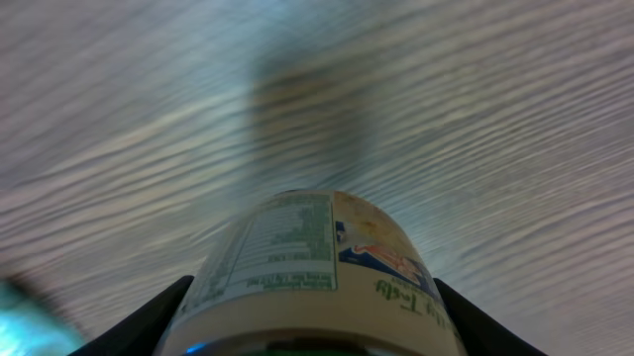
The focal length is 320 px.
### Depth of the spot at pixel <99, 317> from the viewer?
23.0 cm

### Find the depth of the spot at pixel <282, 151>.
19.3 cm

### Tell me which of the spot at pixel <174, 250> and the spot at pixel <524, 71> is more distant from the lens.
the spot at pixel <174, 250>

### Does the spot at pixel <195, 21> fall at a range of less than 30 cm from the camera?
yep

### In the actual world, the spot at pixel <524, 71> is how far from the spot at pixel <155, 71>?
20.9 cm

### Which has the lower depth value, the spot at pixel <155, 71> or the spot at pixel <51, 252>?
the spot at pixel <155, 71>

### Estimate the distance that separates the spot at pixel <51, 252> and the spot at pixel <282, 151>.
16.7 cm

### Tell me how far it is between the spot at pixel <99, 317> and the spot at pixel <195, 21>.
21.5 cm

